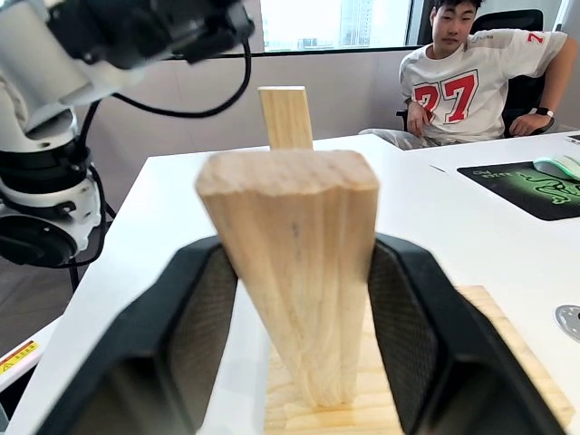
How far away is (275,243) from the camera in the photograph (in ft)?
0.258

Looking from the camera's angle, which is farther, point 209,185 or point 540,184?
point 540,184

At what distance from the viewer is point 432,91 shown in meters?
1.346

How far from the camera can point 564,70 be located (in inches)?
41.63

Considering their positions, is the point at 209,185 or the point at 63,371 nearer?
the point at 209,185

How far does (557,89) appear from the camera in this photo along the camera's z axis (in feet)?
3.552

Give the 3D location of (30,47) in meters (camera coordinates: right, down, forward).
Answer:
(-0.139, -0.095, 0.140)

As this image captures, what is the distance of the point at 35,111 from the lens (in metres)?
0.170

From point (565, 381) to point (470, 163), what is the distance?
1.897 feet

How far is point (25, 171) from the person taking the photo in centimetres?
20.9

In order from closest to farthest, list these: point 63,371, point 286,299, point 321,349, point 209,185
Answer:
point 209,185 → point 286,299 → point 321,349 → point 63,371

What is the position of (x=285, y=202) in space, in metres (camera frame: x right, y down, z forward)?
(-0.003, -0.007, 0.071)

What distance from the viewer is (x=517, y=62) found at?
1126mm

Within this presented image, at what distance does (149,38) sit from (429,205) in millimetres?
505

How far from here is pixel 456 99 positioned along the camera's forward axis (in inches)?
50.94

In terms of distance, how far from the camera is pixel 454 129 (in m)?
1.337

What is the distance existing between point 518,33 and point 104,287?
5.357 feet

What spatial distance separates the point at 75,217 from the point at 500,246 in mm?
532

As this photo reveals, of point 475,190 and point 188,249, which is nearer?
point 188,249

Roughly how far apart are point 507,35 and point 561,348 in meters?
1.386

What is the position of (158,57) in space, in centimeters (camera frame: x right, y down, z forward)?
(-7.3, -9.2, 14.7)

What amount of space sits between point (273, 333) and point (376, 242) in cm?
6.2

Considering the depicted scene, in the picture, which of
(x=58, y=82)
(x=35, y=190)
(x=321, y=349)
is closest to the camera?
(x=321, y=349)
